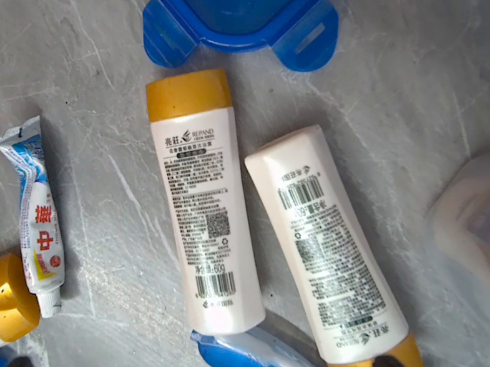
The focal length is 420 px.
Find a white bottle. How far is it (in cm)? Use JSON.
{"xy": [192, 122], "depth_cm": 19.8}
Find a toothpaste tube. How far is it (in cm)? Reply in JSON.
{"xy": [42, 249], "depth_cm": 22.7}
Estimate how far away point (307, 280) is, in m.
0.195
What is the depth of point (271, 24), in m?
0.198
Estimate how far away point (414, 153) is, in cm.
20.5
